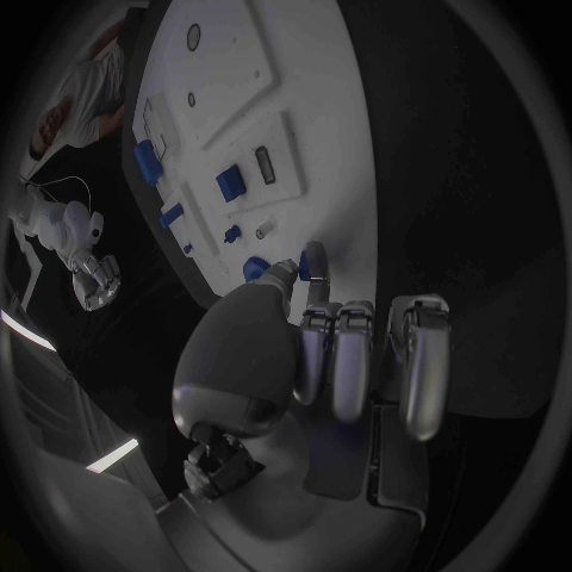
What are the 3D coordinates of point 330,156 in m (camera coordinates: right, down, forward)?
(0.027, -0.069, 0.092)

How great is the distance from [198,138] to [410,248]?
20.9 cm

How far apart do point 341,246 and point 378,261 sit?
0.108ft

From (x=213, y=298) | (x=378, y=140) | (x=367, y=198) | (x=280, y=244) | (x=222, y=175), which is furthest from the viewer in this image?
(x=213, y=298)

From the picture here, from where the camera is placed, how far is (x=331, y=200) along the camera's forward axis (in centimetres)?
11.0

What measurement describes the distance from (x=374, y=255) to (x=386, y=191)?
4.1cm

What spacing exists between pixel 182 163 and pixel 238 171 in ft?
0.405

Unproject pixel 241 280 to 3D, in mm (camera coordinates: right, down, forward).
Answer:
(-83, -10, 279)

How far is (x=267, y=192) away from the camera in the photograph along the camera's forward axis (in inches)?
5.01

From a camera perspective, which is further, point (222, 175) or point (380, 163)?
point (222, 175)

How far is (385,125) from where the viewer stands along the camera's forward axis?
0.066 metres

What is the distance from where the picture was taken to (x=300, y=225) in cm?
14.0

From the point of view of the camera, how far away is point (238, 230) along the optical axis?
7.64 inches

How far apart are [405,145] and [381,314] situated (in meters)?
0.125

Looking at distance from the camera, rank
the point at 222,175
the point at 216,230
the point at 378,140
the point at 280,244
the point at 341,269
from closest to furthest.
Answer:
the point at 378,140
the point at 222,175
the point at 341,269
the point at 280,244
the point at 216,230

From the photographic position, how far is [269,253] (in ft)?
0.617

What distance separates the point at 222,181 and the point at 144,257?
1430mm

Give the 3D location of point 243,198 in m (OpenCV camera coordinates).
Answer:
(-0.044, -0.069, 0.146)

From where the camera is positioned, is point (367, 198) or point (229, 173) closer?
point (367, 198)

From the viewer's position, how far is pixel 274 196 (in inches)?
4.94

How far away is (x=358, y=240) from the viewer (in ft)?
0.384

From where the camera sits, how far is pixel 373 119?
0.067m

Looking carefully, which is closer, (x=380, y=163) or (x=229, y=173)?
(x=380, y=163)
